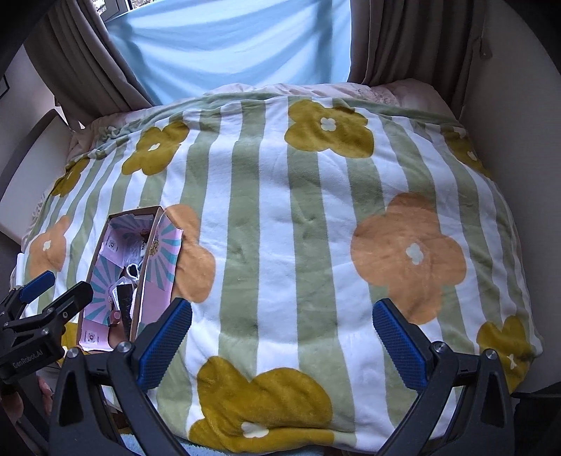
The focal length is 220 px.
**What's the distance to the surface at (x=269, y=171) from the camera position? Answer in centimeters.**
49.4 centimeters

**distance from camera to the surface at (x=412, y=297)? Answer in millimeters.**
347 millimeters

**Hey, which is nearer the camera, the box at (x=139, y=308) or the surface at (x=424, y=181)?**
the box at (x=139, y=308)

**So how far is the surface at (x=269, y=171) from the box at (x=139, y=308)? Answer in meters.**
0.405 meters

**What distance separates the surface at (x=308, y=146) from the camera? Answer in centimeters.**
50.3 centimeters

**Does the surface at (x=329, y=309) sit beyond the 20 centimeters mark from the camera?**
yes

